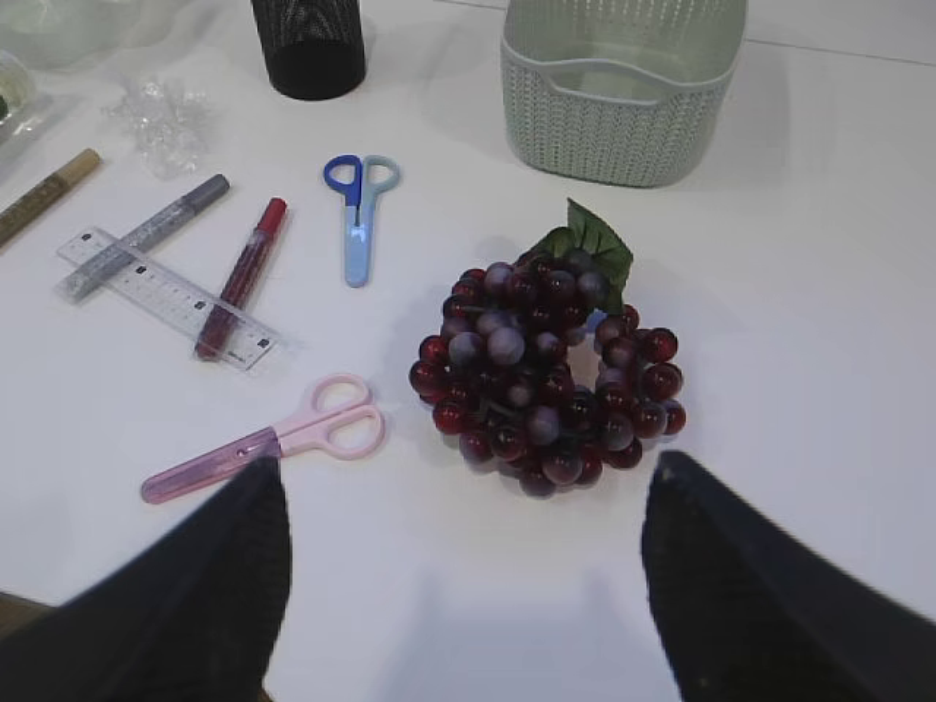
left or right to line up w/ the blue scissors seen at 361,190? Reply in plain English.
With the gripper as reference, the blue scissors seen at 361,190 sits to the left.
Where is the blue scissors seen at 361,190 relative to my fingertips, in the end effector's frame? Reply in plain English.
Using the gripper's own axes, the move from the fingertips to the blue scissors seen at 361,190 is 6.4 cm left, 5.0 cm down and 39.6 cm forward.
